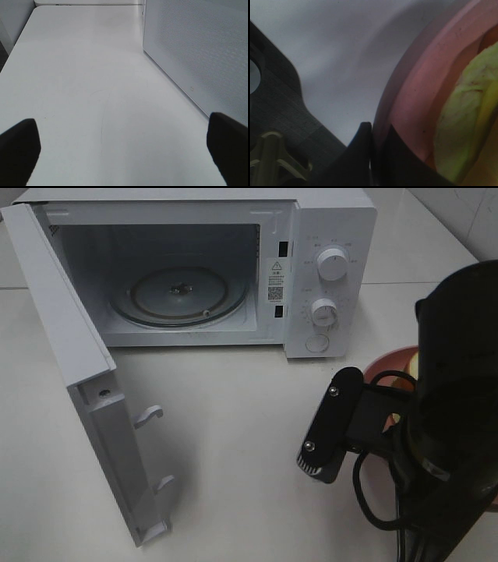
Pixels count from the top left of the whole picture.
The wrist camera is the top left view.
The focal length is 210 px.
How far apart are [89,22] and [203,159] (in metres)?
0.484

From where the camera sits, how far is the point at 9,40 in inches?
22.55

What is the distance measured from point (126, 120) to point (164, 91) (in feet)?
0.364

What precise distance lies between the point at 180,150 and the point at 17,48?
0.478 metres

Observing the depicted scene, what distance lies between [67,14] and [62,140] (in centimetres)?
43.8

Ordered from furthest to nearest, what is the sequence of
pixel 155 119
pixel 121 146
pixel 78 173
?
pixel 155 119, pixel 121 146, pixel 78 173

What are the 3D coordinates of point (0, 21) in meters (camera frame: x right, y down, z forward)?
(-0.303, -0.175, 0.526)

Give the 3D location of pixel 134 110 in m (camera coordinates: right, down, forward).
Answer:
(0.022, 0.037, 0.436)

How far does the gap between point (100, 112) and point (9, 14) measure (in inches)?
14.75

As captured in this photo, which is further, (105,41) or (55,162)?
(105,41)

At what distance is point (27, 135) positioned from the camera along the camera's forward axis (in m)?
0.109

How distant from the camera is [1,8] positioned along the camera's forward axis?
0.528m

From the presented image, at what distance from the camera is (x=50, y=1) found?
719 mm

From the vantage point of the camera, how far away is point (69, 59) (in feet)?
1.767

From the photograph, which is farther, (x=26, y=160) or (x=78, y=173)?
(x=78, y=173)

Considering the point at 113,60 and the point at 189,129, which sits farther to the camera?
the point at 113,60

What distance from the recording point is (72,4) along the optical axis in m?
0.706

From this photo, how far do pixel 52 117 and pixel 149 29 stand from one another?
28.2 centimetres

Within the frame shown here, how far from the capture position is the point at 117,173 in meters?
0.360

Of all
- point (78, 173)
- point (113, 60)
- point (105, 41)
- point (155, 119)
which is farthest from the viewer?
point (105, 41)

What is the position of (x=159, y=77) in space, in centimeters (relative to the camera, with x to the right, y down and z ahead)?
(8.1, -3.6, 49.3)

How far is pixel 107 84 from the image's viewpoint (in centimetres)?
48.3

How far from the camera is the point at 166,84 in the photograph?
48.0 centimetres
